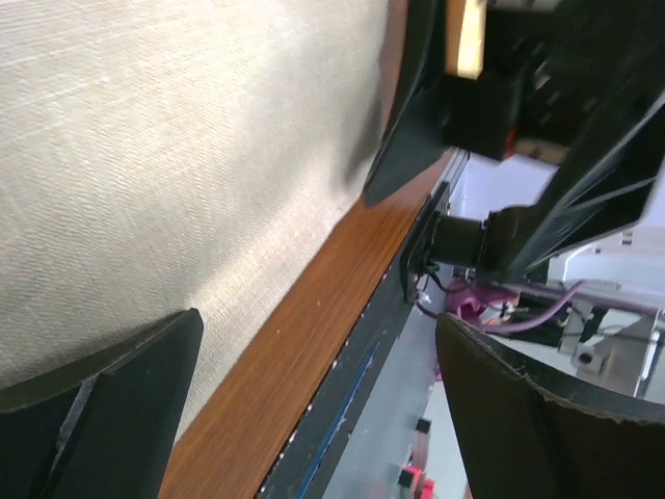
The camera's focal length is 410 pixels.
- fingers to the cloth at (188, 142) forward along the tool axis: 3.9 cm
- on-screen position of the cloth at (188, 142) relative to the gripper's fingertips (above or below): above
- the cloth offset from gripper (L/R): left: 4.3 cm
